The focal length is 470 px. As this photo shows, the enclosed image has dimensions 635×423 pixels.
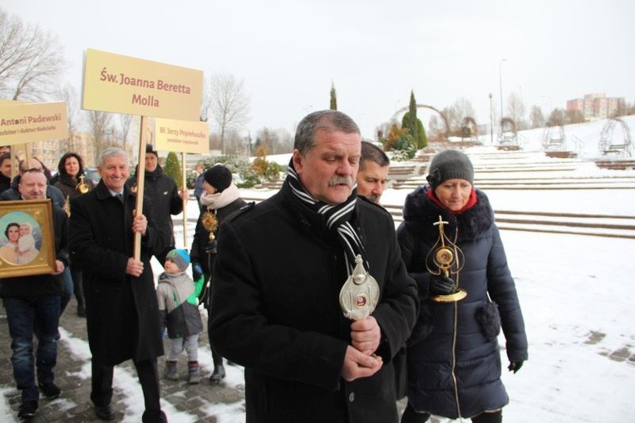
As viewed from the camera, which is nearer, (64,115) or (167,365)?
(167,365)

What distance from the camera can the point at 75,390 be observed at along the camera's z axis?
4.34 metres

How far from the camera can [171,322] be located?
4461mm

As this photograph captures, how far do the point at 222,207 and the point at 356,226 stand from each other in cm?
311

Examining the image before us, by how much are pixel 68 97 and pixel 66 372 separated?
43.8m

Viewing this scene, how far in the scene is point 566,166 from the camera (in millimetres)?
24203

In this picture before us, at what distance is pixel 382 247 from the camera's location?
2.06 meters

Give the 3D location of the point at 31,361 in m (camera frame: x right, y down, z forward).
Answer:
(-2.42, 1.27, 3.95)

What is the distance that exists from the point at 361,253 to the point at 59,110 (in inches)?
211

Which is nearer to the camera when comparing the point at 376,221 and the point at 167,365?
the point at 376,221

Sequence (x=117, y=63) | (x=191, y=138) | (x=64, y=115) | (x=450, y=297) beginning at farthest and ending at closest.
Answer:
(x=191, y=138) > (x=64, y=115) > (x=117, y=63) > (x=450, y=297)

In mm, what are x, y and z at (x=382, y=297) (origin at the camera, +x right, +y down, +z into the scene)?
(290, 381, 2074)

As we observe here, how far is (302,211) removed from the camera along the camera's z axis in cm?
182

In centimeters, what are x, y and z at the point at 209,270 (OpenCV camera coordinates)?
(-113, 62, 490)

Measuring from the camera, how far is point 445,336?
2740mm

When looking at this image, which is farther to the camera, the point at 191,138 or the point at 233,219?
the point at 191,138

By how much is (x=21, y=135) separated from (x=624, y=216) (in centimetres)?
1345

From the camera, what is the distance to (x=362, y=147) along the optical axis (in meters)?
3.19

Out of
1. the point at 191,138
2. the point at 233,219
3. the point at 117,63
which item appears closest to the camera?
the point at 233,219

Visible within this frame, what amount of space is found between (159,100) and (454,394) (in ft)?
10.8

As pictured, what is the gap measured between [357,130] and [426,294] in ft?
4.05

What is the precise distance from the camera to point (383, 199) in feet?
62.5

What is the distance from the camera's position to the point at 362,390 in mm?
1853
